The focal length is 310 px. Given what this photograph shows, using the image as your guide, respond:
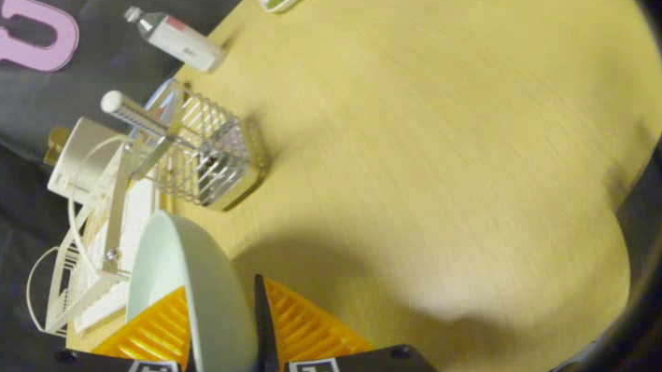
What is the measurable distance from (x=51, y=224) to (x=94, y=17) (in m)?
0.801

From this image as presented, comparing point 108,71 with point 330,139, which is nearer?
point 330,139

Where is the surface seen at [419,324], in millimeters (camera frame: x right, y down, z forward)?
(51, 80, 137)

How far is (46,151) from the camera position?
31.41 inches

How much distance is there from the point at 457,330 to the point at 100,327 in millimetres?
516

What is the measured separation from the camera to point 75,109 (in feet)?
2.482

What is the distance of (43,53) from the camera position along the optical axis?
537 millimetres

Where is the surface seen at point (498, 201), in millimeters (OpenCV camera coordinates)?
(90, 11, 144)

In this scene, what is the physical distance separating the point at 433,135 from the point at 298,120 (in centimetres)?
12.6

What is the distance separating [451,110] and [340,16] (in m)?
0.202

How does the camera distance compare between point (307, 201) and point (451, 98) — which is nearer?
point (451, 98)

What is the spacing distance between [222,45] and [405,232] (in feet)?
1.692

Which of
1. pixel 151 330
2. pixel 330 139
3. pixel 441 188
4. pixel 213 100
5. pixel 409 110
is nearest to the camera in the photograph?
pixel 151 330

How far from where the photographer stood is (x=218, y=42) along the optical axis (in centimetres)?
51.5

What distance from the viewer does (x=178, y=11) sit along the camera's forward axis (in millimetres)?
617

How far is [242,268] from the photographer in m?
0.220

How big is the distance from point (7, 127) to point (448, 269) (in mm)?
1404

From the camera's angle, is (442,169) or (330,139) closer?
(442,169)

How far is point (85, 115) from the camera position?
0.791 meters

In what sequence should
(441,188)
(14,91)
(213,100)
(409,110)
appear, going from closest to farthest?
(441,188), (409,110), (213,100), (14,91)

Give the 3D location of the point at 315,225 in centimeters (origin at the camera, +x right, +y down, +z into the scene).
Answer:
(-1.0, 3.0, 20.3)

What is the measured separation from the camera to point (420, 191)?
172mm

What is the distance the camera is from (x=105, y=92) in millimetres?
752
